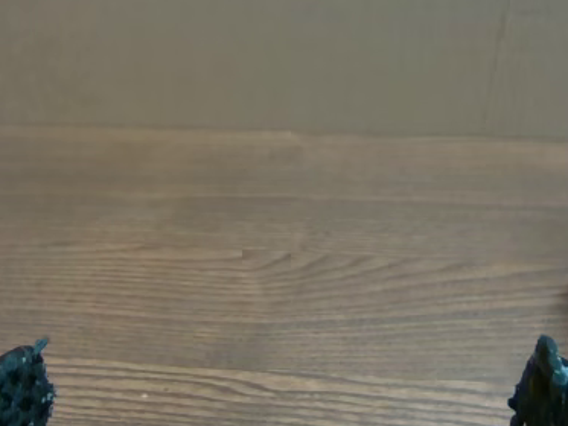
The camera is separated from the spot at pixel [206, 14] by 557 millimetres.
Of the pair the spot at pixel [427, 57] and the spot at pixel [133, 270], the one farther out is the spot at pixel [427, 57].
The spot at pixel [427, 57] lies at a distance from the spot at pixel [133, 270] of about 397 millimetres.
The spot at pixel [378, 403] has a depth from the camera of 277 millimetres.
